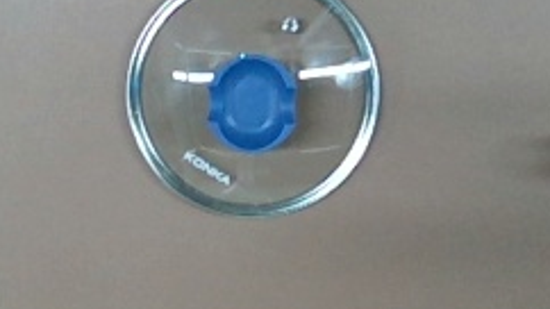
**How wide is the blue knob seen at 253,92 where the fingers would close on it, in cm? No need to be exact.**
About 5 cm

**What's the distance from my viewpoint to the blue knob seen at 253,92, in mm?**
About 555 mm

